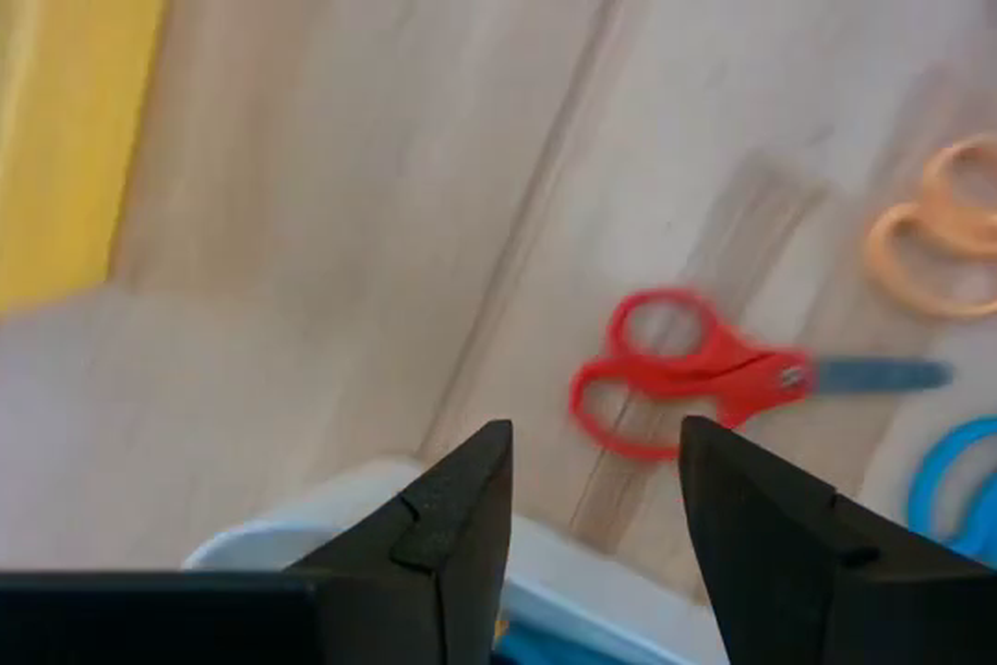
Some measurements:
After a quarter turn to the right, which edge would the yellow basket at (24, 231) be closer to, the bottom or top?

top

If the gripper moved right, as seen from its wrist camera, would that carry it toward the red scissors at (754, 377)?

yes

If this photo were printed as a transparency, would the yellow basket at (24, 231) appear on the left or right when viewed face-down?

right

